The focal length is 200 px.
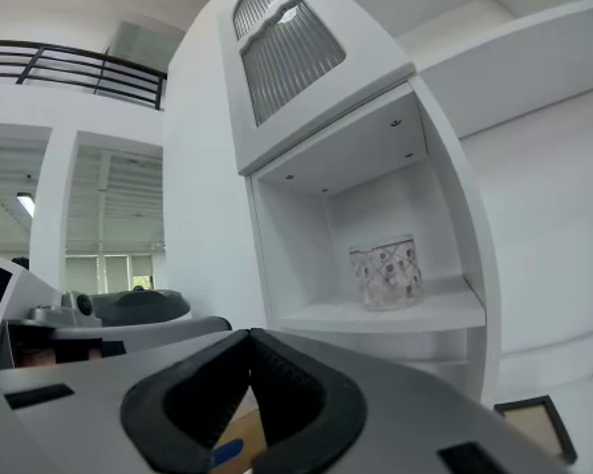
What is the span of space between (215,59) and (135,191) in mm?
2222

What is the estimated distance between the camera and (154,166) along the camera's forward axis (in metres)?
1.90

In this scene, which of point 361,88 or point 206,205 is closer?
point 361,88

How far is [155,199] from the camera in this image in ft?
8.52

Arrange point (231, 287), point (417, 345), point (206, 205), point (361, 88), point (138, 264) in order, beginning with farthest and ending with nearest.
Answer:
point (138, 264) → point (206, 205) → point (231, 287) → point (417, 345) → point (361, 88)

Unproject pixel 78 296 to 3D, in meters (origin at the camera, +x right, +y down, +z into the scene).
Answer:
(-0.163, 0.049, 0.095)

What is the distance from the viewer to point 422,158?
376 millimetres

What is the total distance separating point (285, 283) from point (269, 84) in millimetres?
351

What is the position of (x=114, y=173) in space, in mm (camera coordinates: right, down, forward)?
(-2092, -764, 1678)

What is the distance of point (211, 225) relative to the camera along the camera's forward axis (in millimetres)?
926

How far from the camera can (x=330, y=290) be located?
0.45 metres

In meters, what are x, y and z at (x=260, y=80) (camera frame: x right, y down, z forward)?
(-0.055, -0.298, 0.318)

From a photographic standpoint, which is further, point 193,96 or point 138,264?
point 138,264

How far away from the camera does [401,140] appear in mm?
291

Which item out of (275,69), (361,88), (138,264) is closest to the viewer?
(361,88)

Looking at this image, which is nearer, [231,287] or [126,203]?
[231,287]

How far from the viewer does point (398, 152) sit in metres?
0.33

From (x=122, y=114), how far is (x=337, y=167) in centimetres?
204.3

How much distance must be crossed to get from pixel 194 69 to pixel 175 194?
3.344 feet

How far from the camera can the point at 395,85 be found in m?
0.20

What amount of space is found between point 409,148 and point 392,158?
0.126 feet

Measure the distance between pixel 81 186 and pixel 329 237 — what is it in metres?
3.00

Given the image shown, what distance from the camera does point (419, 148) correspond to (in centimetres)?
32.7
